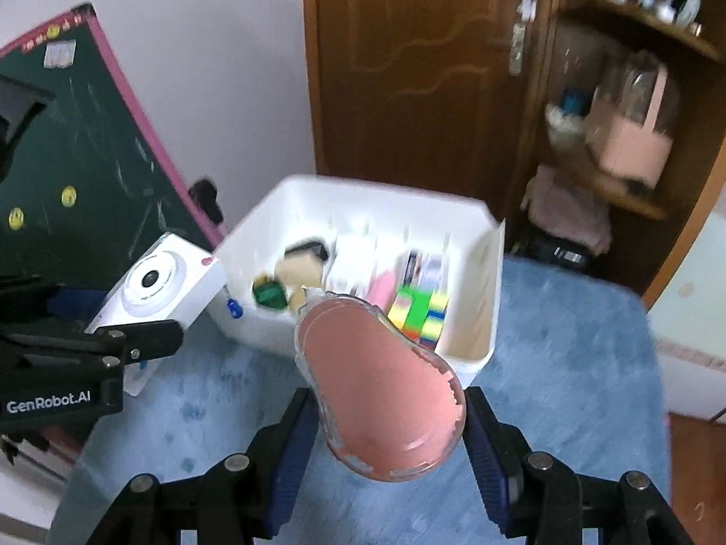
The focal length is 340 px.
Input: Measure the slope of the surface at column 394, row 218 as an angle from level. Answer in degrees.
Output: 86
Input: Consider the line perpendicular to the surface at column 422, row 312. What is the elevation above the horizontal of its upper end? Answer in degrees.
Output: 88
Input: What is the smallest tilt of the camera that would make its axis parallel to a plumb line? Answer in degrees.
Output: 47
